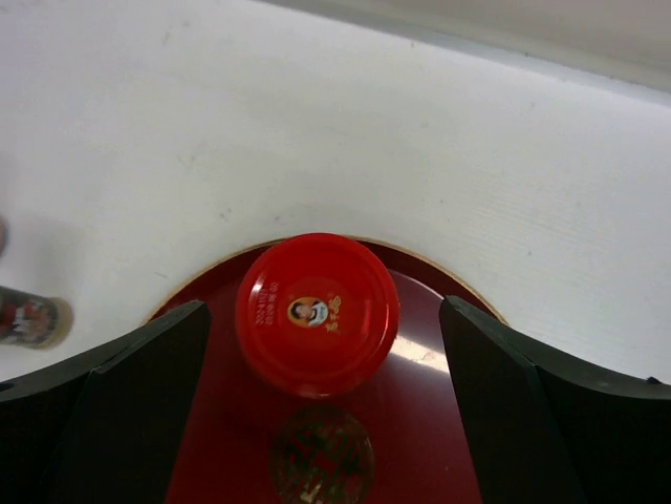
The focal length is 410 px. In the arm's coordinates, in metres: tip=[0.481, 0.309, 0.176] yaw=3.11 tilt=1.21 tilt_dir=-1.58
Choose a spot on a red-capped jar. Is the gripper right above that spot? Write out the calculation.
Red-capped jar: at (318, 303)
Spot straight below the gripper: (326, 316)
Offset right in the image ≈ -0.003 m
Offset up in the image ≈ 0.005 m
Image right, in the arm's axes = (cos(yaw), sin(yaw)) = (cos(3.11), sin(3.11)) = (-1.000, 0.032)
Image up, in the arm's axes = (-sin(yaw), cos(yaw)) = (-0.032, -1.000)
Move = offset right × image right + offset up × image up = -0.003 × (-1.000, 0.032) + 0.005 × (-0.032, -1.000) = (0.003, -0.005) m
New position = tip + move = (0.481, 0.309) + (0.003, -0.005) = (0.484, 0.304) m
Length of the move = √(0.003² + (-0.005)²) = 0.006 m
Lined up (within 0.02 m)? 0.006 < 0.02, so yes
